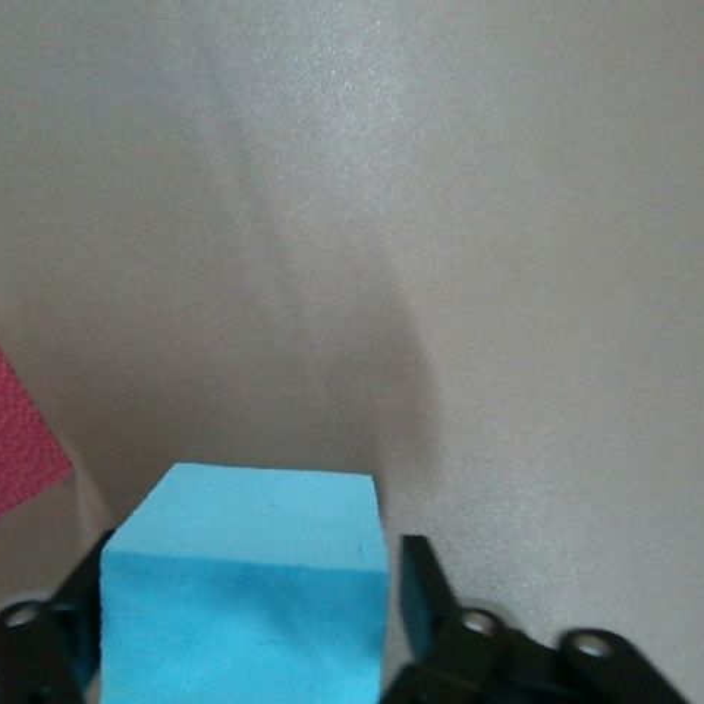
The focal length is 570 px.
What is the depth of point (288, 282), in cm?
17.0
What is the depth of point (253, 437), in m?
0.176
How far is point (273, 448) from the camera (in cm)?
17.6
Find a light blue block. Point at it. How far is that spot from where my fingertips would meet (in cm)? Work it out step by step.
Where the fingertips would meet: pixel (266, 573), depth ≈ 16.4 cm
Light blue block: pixel (247, 575), depth ≈ 11.7 cm
Forward = object depth - fingertip depth = 11.7 - 16.4 = -4.7 cm
Right of the fingertips ≈ -0.1 cm
Down from the fingertips ≈ -1.8 cm
Straight-line distance = sqrt(forward^2 + right^2 + down^2) = sqrt((-4.7)^2 + (-0.1)^2 + (-1.8)^2) = 5.0 cm
